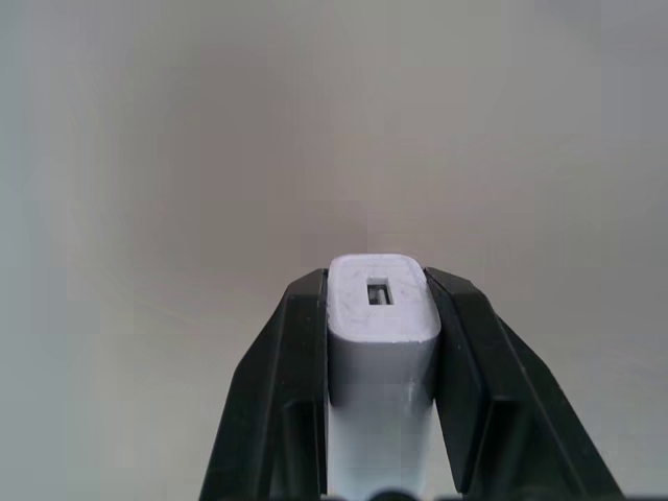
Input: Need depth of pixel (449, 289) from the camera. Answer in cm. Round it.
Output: 8 centimeters
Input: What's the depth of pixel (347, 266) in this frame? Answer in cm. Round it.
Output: 10 centimeters
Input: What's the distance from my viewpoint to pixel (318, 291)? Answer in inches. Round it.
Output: 3 inches
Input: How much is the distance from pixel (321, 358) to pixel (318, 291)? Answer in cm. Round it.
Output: 2 centimeters
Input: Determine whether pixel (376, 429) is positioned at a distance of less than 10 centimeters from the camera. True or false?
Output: true
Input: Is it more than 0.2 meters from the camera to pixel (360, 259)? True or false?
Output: false
